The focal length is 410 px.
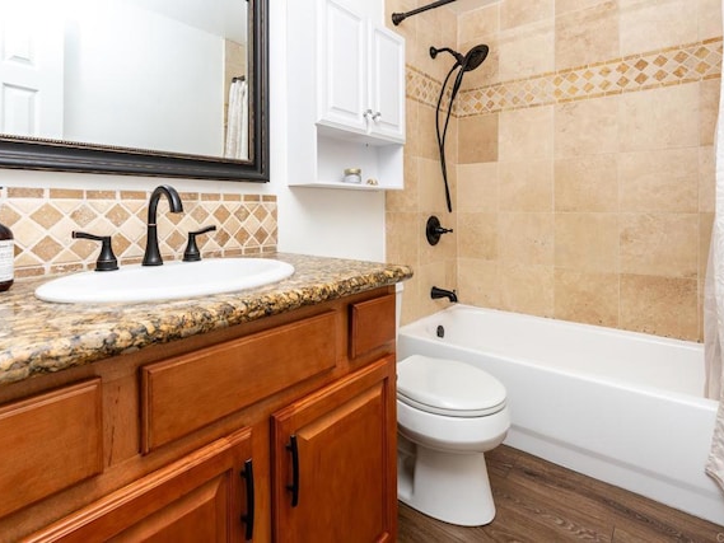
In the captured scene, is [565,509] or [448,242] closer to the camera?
[565,509]

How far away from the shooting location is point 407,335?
6.83 ft

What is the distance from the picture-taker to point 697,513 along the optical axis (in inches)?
57.0

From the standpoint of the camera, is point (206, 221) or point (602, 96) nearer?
point (206, 221)

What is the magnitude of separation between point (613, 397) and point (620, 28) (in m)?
1.72

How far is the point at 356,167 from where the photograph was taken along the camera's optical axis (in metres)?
1.84

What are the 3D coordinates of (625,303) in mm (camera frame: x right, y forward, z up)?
(1303, 2086, -158)

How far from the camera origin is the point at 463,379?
1.50 meters

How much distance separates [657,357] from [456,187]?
135 centimetres

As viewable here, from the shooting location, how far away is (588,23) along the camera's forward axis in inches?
82.3

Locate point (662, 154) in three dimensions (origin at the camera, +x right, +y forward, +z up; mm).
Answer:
(1378, 1940, 538)

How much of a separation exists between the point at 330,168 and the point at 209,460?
1284 millimetres

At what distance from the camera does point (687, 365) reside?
1897 mm

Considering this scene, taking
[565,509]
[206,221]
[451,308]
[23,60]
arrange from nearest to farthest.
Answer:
[23,60] < [206,221] < [565,509] < [451,308]

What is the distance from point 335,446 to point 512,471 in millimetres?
1124

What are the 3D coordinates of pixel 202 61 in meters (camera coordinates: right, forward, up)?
(-0.48, 1.24, 0.63)

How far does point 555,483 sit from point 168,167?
69.6 inches

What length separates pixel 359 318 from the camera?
95 centimetres

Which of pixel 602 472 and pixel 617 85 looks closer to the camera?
pixel 602 472

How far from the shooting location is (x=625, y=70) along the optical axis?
201cm

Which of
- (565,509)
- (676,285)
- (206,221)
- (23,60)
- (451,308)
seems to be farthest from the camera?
(451,308)

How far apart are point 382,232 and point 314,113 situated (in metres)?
0.75

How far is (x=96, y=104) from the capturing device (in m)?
1.02
